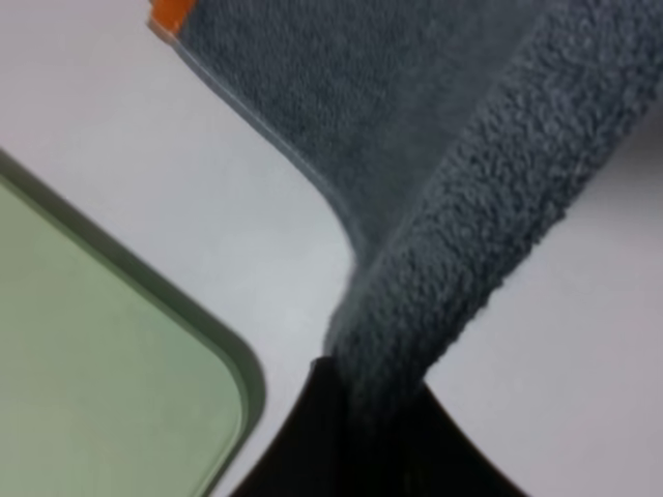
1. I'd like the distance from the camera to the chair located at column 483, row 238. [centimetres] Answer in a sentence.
The camera can't see the chair from here.
